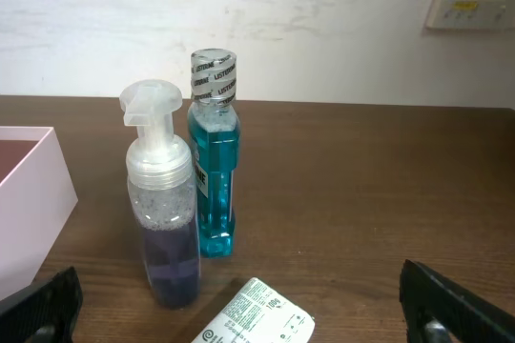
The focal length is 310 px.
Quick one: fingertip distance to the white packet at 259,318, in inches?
My estimate: 5.2 inches.

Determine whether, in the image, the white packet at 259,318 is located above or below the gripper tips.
In the image, the white packet at 259,318 is below the gripper tips.

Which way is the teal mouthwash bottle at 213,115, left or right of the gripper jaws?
Going by the photo, left.

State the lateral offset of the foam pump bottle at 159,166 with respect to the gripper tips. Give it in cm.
Just about 4.1 centimetres left.

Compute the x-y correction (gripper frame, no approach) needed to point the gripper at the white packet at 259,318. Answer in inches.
You'd move 0.8 inches right and 4.1 inches down.

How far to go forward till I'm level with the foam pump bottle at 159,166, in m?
Something like 0.094 metres.

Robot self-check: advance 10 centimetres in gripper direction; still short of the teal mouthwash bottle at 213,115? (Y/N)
Y

